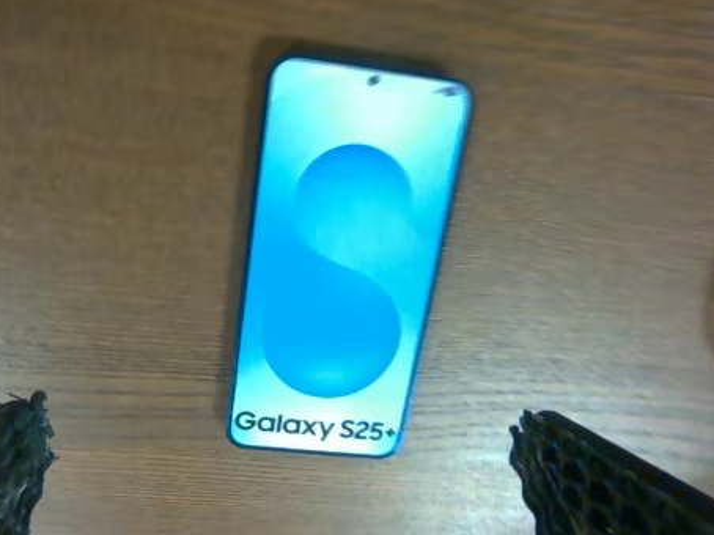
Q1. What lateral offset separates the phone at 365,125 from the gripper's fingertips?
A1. Something like 2.7 cm to the right.

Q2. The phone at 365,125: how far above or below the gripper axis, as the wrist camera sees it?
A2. It's 3.2 cm up.

